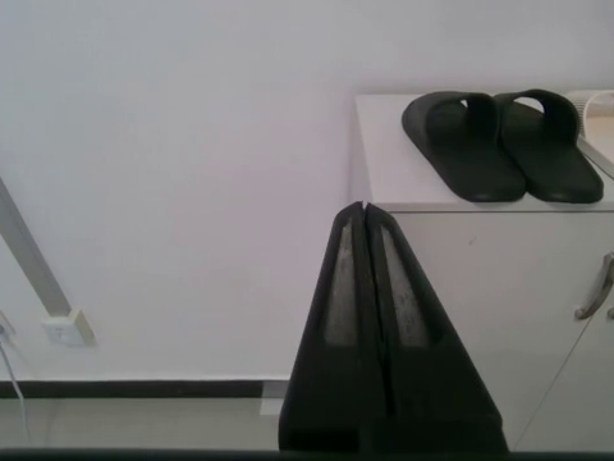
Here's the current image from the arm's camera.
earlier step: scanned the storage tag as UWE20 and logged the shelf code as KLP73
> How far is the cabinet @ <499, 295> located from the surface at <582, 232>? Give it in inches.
4 inches
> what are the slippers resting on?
they're on top of the white cabinet.
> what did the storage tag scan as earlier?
it was UWE20
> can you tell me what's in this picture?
a dark gripper points toward a white wall and a white cabinet with a pair of dark slippers and part of a pale basket-like item on top.
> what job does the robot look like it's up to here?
maybe picking up or moving footwear
